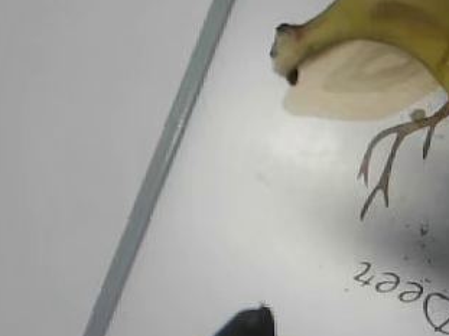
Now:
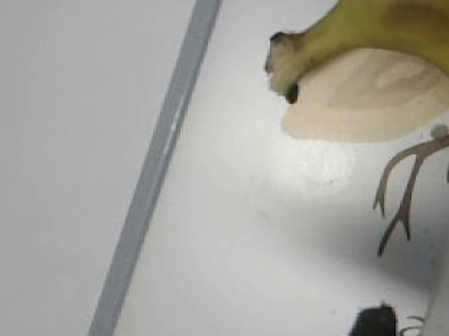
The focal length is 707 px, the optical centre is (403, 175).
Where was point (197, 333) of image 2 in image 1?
[200, 281]
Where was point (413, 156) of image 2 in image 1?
[394, 135]
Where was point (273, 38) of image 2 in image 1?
[279, 28]
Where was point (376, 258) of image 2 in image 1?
[358, 221]
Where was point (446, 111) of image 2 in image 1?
[424, 97]
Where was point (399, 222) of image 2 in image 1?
[379, 191]
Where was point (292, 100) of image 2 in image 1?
[292, 82]
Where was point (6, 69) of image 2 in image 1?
[46, 44]
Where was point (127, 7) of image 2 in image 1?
out of view
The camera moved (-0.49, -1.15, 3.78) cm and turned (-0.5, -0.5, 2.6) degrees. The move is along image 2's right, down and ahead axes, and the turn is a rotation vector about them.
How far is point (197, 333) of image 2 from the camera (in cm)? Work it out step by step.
In image 1: (200, 281)
Lens distortion: small
Corrected for the turn = (200, 281) rotated by (0.5, 0.5, -2.6) degrees = (212, 283)
Shift in y = 283 - 333 = -50 px
Pixels from centre = 283 - 175 = 108 px
Depth = (focal length * move down - pixels from centre * move ahead) / shift = (707 * (-1.15) - 108 * 3.78) / (-50) = (-813.05 - 408.24) / (-50) = -1221.29 / (-50) = 24.4 cm
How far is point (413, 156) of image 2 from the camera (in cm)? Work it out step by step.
In image 1: (394, 135)
Lens distortion: small
Corrected for the turn = (394, 135) rotated by (0.5, 0.5, -2.6) degrees = (398, 129)
Shift in y = 129 - 156 = -27 px
Pixels from centre = 129 - 175 = -46 px
Depth = (focal length * move down - pixels from centre * move ahead) / shift = (707 * (-1.15) - (-46) * 3.78) / (-27) = (-813.05 - (-173.88)) / (-27) = -639.17 / (-27) = 23.7 cm
